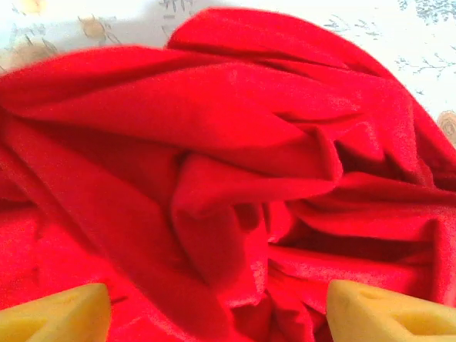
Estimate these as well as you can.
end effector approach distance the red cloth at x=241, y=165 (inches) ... 2
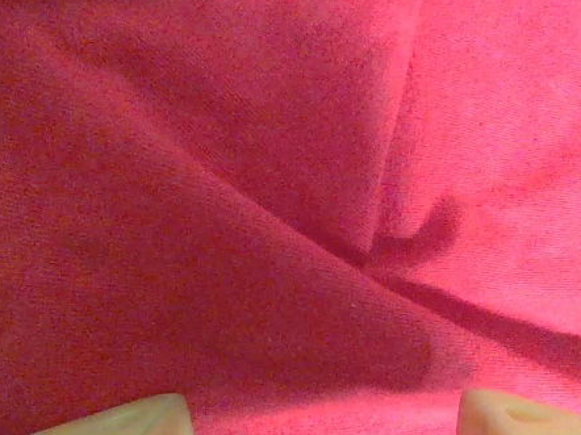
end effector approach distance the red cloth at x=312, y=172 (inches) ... 1
